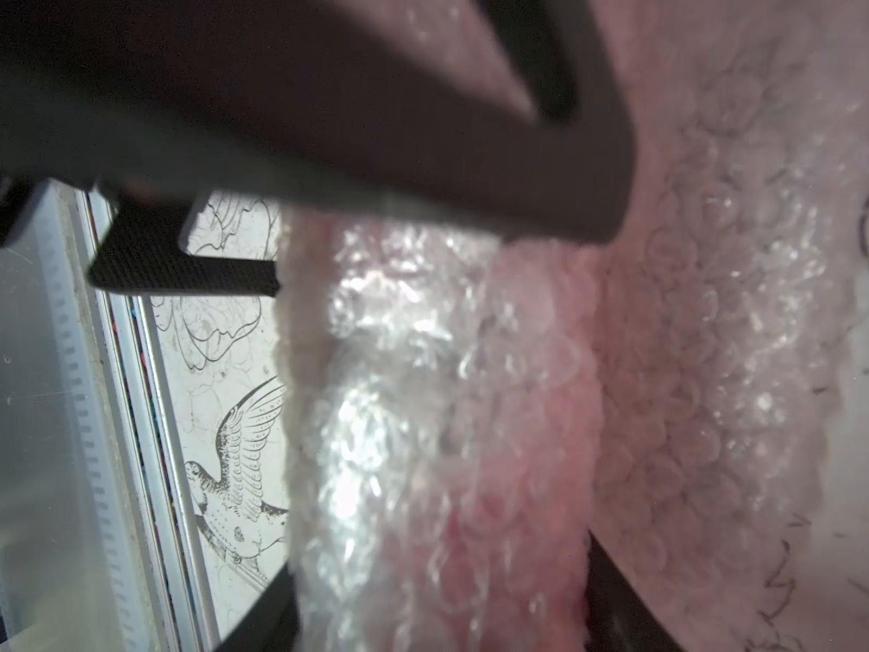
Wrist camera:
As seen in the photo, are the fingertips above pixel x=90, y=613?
Yes.
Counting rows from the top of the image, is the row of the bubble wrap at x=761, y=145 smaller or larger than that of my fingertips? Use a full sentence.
The row number is smaller for the bubble wrap at x=761, y=145.
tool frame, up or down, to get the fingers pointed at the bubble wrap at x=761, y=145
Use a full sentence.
For pointing at the bubble wrap at x=761, y=145, the required vertical shift in the gripper frame is up.
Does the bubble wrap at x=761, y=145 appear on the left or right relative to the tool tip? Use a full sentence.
Relative to the end effector, the bubble wrap at x=761, y=145 falls on the right.
